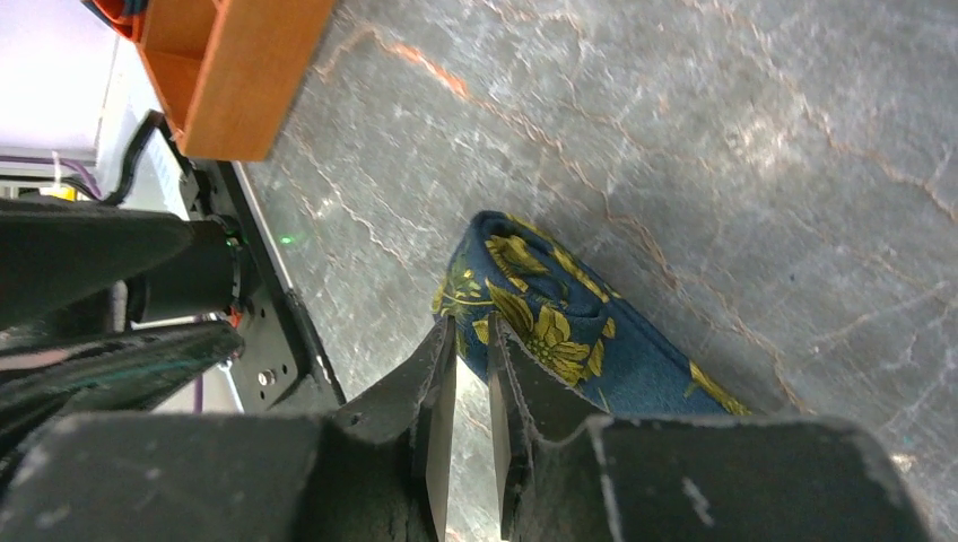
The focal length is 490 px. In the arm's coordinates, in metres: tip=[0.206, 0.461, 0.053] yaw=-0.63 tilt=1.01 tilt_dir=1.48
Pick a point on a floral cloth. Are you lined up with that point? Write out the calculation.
Floral cloth: pixel (516, 276)
Where the gripper would land if lowered straight down: (477, 325)
Gap right in the image ≈ 0.007 m
Gap up in the image ≈ 0.015 m
Image right, in the arm's axes = (cos(yaw), sin(yaw)) = (cos(-0.63), sin(-0.63)) = (0.808, -0.589)
Image up, in the arm's axes = (-sin(yaw), cos(yaw)) = (0.589, 0.808)
Move = gap right * image right + gap up * image up = 0.007 * (0.808, -0.589) + 0.015 * (0.589, 0.808) = (0.014, 0.008) m
Target = tip + move = (0.206, 0.461) + (0.014, 0.008) = (0.220, 0.469) m
Length of the move = sqrt(0.014^2 + 0.008^2) = 0.016 m
Lined up (within 0.02 m)? 0.016 < 0.02, so yes
